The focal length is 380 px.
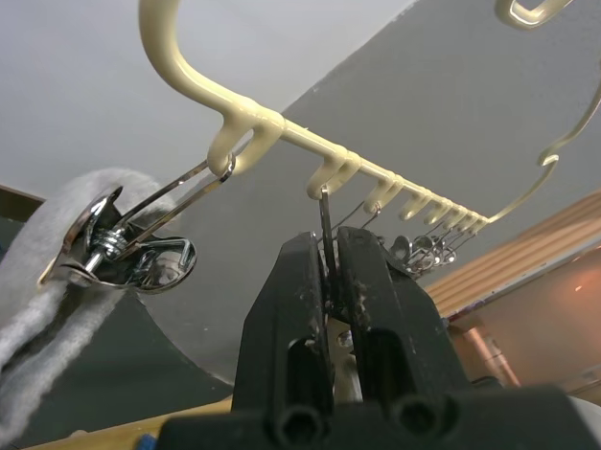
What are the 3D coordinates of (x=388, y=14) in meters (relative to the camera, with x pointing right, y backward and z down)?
(0.218, -0.915, -0.518)

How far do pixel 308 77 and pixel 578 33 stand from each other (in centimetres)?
56.6

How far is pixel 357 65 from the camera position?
2.834 ft

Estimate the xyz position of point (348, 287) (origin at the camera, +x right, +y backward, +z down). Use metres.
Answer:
(0.009, -0.074, 0.012)

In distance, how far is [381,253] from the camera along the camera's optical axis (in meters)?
0.08

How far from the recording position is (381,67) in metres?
0.84

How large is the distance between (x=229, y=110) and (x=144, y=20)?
0.03 meters

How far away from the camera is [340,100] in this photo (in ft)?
2.88

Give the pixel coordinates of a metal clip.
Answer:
[324,217]

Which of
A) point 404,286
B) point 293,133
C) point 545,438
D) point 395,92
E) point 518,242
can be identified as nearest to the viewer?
point 545,438

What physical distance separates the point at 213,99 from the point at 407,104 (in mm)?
789

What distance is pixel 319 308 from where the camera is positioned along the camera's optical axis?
0.228ft

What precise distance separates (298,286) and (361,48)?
905 millimetres

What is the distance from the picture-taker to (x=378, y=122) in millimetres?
829

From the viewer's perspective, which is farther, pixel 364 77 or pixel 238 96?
pixel 364 77

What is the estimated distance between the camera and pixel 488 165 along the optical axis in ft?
2.25

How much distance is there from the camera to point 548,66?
64.5cm

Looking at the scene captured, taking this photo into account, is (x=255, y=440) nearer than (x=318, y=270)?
Yes
